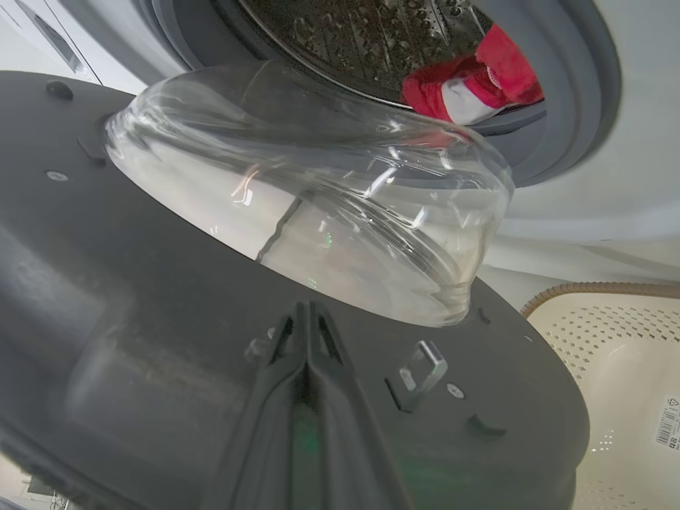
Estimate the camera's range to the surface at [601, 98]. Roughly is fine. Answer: 0.19 metres
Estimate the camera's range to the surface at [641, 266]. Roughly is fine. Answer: 0.35 metres
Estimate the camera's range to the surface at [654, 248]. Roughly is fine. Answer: 0.30 metres
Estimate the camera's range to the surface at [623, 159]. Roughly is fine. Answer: 0.24 metres
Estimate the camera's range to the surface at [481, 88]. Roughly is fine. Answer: 0.34 metres
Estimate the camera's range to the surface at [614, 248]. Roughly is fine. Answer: 0.33 metres
